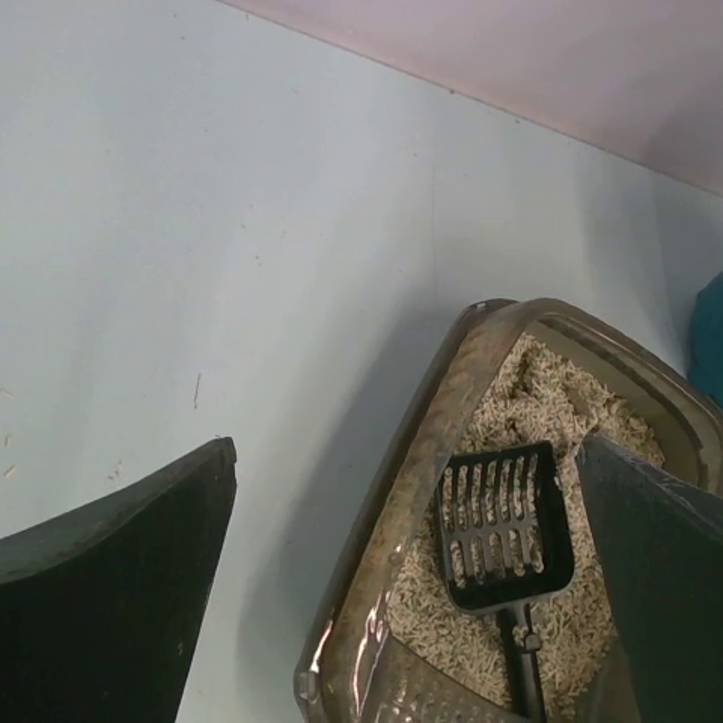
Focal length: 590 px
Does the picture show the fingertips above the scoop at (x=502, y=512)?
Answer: yes
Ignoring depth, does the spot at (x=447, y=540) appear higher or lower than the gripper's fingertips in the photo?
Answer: lower
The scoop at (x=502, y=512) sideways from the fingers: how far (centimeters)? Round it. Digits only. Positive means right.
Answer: +7
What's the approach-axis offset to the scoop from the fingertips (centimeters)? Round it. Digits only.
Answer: 12
